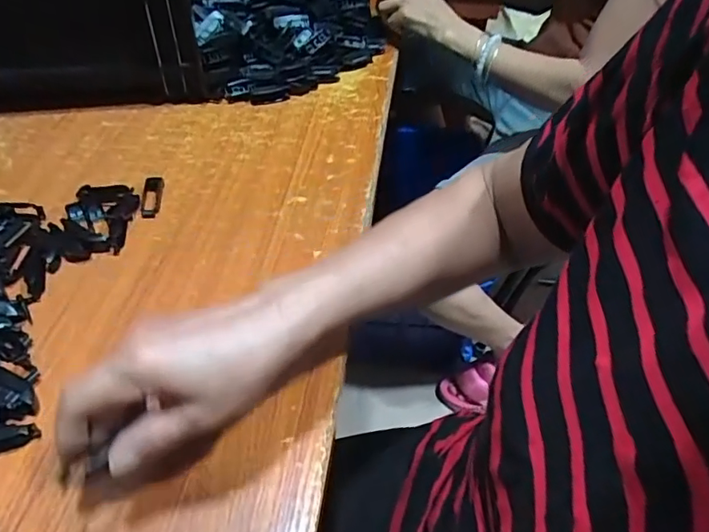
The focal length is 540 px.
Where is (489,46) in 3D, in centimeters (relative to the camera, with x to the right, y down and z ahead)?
(17.1, -27.9, 69.0)

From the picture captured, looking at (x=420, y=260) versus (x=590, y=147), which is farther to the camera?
(x=420, y=260)

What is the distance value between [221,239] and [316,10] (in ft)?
1.276

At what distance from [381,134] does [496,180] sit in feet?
0.820

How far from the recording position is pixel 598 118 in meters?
0.290

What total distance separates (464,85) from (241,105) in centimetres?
51.8

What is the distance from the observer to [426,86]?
98.3 centimetres

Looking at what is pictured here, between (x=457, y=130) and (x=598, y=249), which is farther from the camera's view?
(x=457, y=130)

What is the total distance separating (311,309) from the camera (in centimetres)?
32.1

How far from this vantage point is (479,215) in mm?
393

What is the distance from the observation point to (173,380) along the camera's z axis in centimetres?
28.5

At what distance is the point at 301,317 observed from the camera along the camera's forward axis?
0.317 m

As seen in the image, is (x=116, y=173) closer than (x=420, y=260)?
No

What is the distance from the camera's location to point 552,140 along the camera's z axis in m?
0.332

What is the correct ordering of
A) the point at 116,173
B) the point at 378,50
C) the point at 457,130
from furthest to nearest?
1. the point at 457,130
2. the point at 378,50
3. the point at 116,173

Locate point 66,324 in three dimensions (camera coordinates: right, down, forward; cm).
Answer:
(-23.4, 4.7, 42.5)

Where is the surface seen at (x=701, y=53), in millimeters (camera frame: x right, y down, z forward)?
(142, -87, 226)

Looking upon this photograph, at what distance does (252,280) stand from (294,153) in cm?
18.2

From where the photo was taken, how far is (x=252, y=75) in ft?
2.131

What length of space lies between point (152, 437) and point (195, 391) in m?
0.037

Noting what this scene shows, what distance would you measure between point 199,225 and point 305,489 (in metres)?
0.270

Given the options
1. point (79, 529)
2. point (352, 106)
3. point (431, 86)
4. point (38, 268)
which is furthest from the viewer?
point (431, 86)

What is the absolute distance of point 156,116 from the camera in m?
0.623
